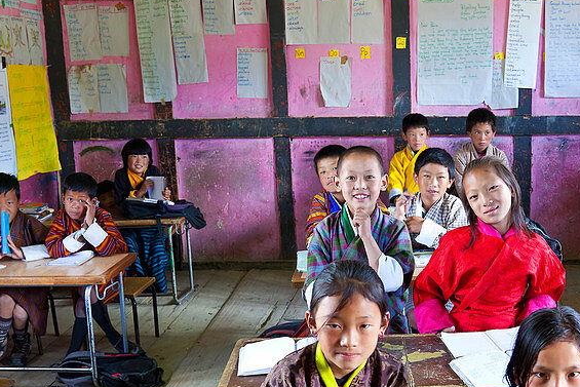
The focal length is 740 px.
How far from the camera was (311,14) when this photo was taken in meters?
6.21

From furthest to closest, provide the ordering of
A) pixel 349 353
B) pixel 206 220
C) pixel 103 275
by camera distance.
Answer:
1. pixel 206 220
2. pixel 103 275
3. pixel 349 353

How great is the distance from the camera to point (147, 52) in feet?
21.2

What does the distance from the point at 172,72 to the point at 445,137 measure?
2.35m

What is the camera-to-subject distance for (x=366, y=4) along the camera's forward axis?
6.13 metres

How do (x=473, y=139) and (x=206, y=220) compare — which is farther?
(x=206, y=220)

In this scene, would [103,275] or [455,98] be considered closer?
[103,275]

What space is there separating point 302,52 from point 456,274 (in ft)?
12.5

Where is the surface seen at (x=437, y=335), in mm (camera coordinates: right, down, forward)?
(543, 520, 2650)

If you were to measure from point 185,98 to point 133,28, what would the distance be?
70cm

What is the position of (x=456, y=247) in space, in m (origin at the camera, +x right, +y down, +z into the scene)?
(0.64, 0.21, 2.81)

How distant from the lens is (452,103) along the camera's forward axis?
20.2ft

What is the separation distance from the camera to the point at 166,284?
6052 mm

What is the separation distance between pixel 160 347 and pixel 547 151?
354 centimetres

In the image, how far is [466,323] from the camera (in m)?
2.76

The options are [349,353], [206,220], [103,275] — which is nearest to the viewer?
[349,353]

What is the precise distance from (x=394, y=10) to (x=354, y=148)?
11.1 ft

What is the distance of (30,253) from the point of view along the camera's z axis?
436 centimetres

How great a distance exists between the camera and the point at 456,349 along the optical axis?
96.6 inches

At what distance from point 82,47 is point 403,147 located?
2820 mm

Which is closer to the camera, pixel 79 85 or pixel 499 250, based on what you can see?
pixel 499 250

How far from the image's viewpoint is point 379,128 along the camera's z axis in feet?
20.5

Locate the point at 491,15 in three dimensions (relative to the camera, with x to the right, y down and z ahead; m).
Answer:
(1.64, -1.44, 5.98)
